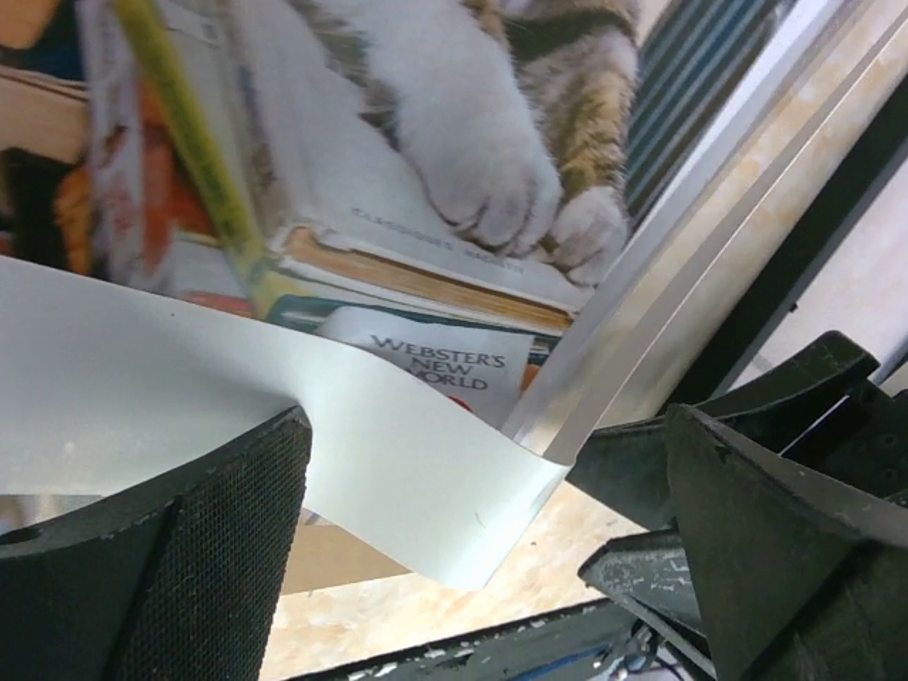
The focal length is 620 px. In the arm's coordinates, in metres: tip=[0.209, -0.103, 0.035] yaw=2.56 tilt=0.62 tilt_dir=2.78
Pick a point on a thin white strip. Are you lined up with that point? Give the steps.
Thin white strip: pixel (63, 382)
Where the gripper would land if lowered vertically: (428, 358)
Offset right in the image ≈ -0.075 m
Offset up in the image ≈ 0.033 m (as if seen from straight overhead; perspective puts the point's pixel below the landing spot)
Image right, in the arm's axes = (cos(yaw), sin(yaw)) = (cos(2.56), sin(2.56)) = (-0.836, 0.549)
Image up, in the arm's axes = (-sin(yaw), cos(yaw)) = (-0.549, -0.836)
Move = offset right × image right + offset up × image up = -0.075 × (-0.836, 0.549) + 0.033 × (-0.549, -0.836) = (0.045, -0.069) m
Goal = tip + move = (0.209, -0.103) + (0.045, -0.069) = (0.254, -0.172) m
Length of the move = √(0.045² + (-0.069)²) = 0.082 m
Lined up (within 0.02 m)? 0.082 ≥ 0.02, so no
